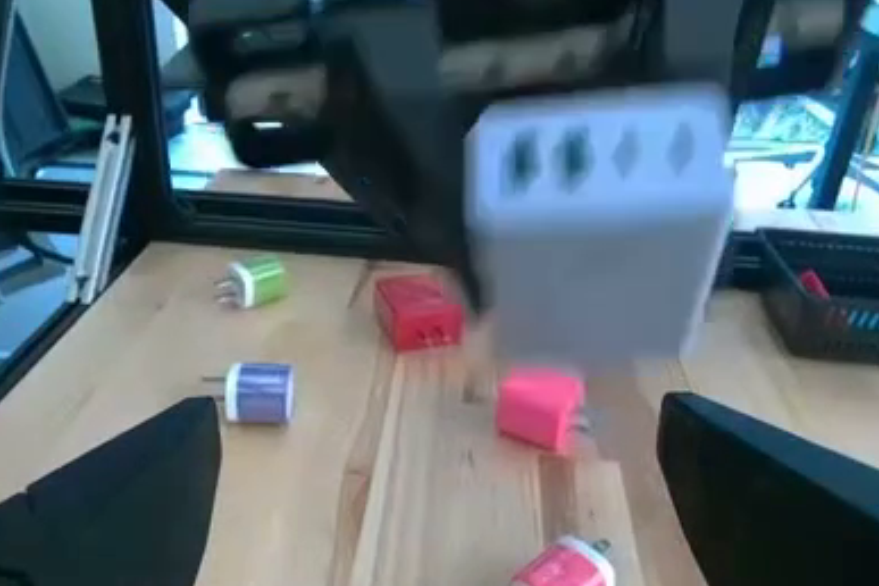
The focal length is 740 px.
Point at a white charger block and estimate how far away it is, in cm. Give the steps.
Position in the image: (600, 171)
Opposite edges: (472, 236), (731, 221)
Size in pixels = √((731 - 472)² + (236 - 221)²) = 259 px
True size ≈ 4.6 cm
Distance = focal length × true size / size in pixels = 740 × 4.6 / 259 = 13.1 cm
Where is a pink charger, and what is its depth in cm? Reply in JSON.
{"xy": [539, 394], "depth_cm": 40.6}
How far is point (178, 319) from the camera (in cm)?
52.5
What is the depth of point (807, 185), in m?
2.754
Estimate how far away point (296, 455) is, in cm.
40.5
